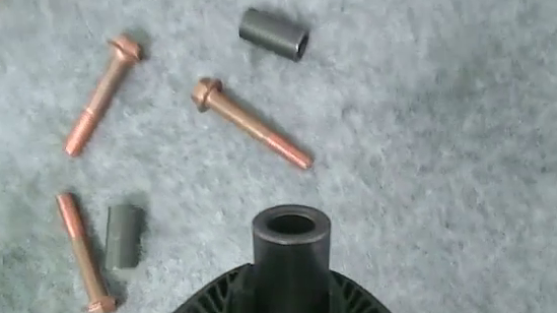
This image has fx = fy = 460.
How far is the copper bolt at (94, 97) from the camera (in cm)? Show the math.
Physical span ≈ 7.0 cm
Endpoints: (65, 143), (131, 40)
Span in pixels = √((131 − 65)² + (143 − 40)²) = 122 px
Distance from the camera = focal length × physical span ÷ span in pixels = 460 × 7.0 ÷ 122 = 26.4 cm
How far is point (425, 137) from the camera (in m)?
0.248
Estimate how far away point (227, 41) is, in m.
0.259
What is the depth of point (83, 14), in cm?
26.8
